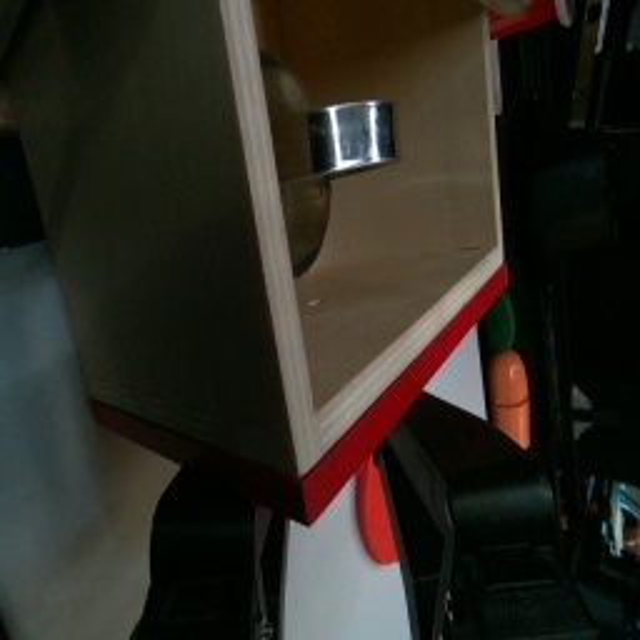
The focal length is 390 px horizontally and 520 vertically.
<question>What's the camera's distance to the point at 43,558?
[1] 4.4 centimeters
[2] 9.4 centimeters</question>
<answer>[2] 9.4 centimeters</answer>
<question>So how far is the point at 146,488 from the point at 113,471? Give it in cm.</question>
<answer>1.0 centimeters</answer>
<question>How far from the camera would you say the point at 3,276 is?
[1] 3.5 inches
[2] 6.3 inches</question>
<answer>[1] 3.5 inches</answer>
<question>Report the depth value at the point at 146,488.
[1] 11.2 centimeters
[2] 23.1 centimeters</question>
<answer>[1] 11.2 centimeters</answer>
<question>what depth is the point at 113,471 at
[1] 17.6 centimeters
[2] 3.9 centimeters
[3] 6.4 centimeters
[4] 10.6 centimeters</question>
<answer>[4] 10.6 centimeters</answer>
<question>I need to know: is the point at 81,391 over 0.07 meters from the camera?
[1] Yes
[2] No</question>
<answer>[1] Yes</answer>
